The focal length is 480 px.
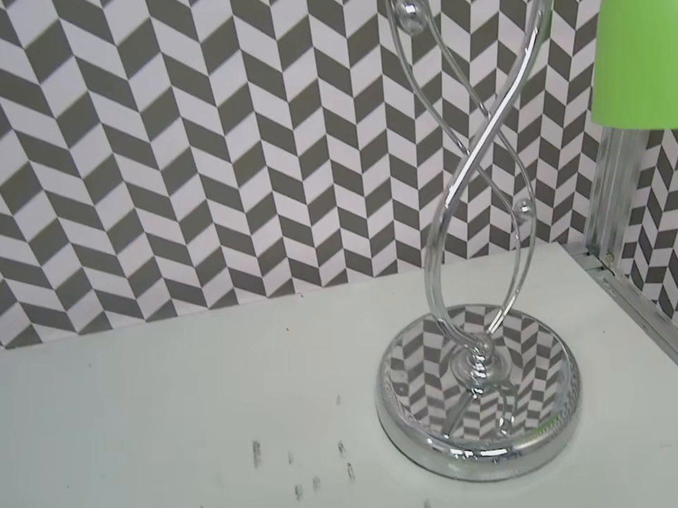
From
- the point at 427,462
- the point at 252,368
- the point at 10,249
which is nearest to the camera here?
the point at 427,462

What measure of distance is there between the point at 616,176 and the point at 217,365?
0.413 meters

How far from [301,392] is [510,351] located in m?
0.158

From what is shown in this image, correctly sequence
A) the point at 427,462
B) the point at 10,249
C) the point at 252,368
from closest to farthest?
the point at 427,462
the point at 252,368
the point at 10,249

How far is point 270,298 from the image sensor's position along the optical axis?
1.496ft

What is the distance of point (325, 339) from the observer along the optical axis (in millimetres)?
402

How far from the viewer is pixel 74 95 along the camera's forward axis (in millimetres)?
389

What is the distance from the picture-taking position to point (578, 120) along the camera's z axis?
449mm

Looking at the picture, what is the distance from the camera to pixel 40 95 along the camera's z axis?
15.24 inches

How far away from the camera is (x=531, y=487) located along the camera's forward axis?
268mm

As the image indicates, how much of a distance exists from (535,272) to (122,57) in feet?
1.226

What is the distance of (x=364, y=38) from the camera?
391mm

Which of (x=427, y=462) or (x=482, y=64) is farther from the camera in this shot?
(x=482, y=64)

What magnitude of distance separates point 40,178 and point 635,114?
0.411 m

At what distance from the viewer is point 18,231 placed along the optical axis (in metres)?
0.428

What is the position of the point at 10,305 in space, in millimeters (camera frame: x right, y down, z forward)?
(-257, 42, 451)

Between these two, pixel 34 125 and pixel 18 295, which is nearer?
pixel 34 125

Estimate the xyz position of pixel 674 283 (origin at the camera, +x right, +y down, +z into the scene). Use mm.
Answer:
(334, 27, 417)

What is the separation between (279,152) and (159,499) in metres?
0.254

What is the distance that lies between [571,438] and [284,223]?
0.295 metres

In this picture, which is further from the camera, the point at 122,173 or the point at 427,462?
the point at 122,173

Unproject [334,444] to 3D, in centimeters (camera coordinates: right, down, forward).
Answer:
(-0.1, 12.0, 31.8)

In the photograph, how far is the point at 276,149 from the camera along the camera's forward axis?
1.389 ft
